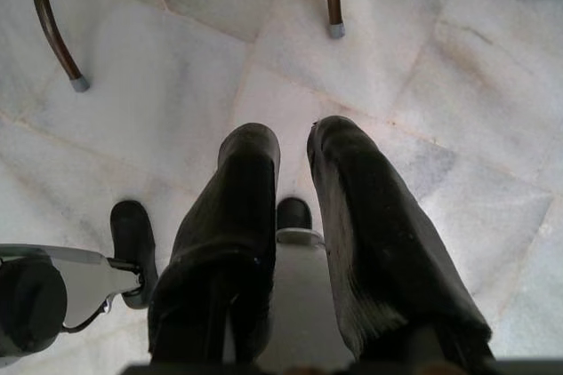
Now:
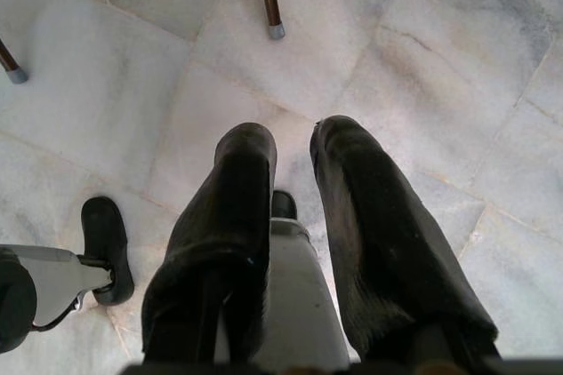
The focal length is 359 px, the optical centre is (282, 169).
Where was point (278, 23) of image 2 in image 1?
[340, 22]
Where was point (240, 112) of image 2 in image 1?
[301, 111]
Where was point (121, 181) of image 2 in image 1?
[183, 185]
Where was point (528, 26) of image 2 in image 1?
out of view
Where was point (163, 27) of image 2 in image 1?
[222, 31]
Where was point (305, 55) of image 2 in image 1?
[365, 53]
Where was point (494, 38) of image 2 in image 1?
[557, 28]
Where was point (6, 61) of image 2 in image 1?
[71, 69]
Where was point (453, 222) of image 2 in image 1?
[520, 216]
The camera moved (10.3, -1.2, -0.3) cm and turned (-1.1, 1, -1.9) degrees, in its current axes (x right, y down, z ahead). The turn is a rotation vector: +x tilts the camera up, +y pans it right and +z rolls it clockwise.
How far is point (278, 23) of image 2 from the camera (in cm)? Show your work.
In image 1: (340, 22)
Lens distortion: small
With the camera's turn undone = (340, 22) rotated by (1.1, -1, 1.9) degrees = (339, 16)
Parallax in x = 339 - 278 = 61 px
Pixels from centre = 339 - 282 = 57 px
Depth = (focal length × move right - pixels from centre × move ahead) / parallax = (359 × 10.3 - 57 × (-0.3)) / 61 = (3697.7 - (-17.1)) / 61 = 3714.8 / 61 = 60.9 cm
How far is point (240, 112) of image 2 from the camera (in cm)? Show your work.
In image 1: (301, 111)
Lens distortion: small
With the camera's turn undone = (301, 111) rotated by (1.1, -1, 1.9) degrees = (297, 105)
Parallax in x = 297 - 240 = 57 px
Pixels from centre = 297 - 282 = 15 px
Depth = (focal length × move right - pixels from centre × move ahead) / parallax = (359 × 10.3 - 15 × (-0.3)) / 57 = (3697.7 - (-4.5)) / 57 = 3702.2 / 57 = 65.0 cm
